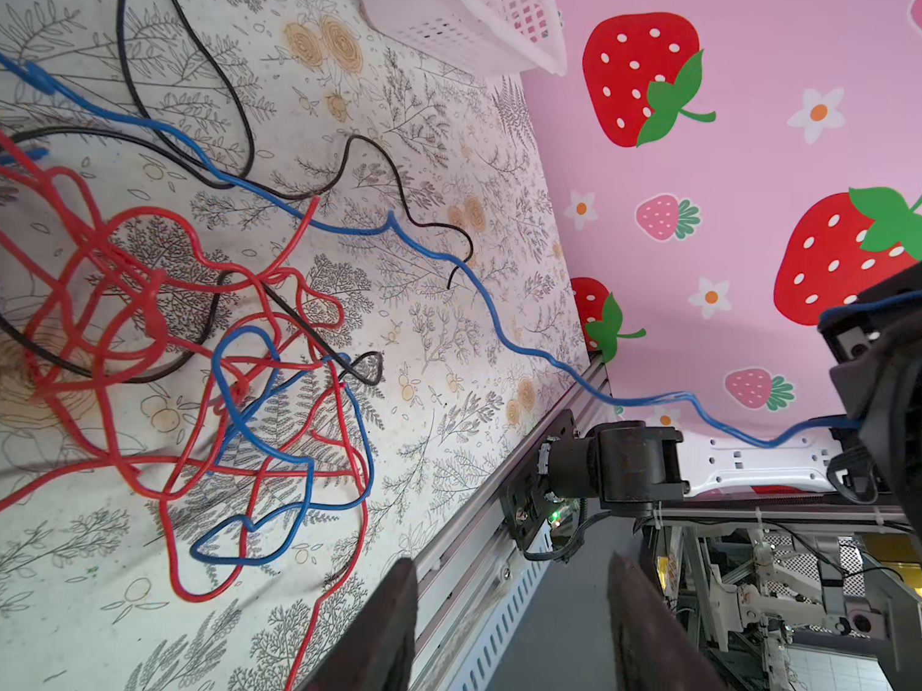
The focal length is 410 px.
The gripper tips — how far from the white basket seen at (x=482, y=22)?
roughly 36.4 cm

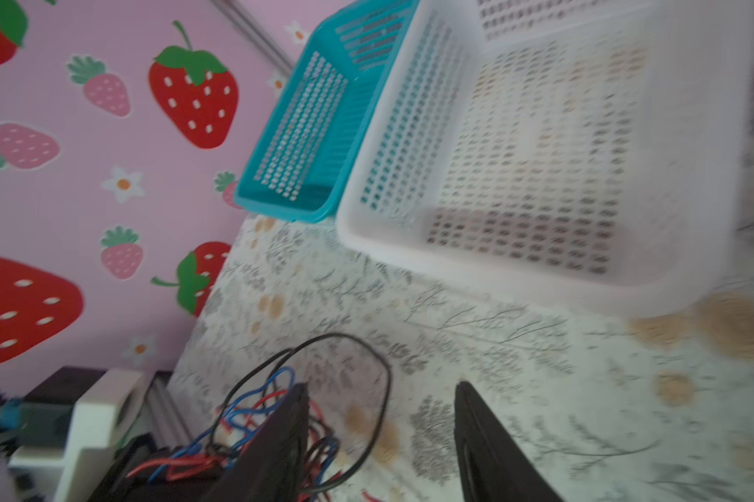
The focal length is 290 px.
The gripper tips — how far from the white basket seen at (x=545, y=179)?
roughly 27.2 cm

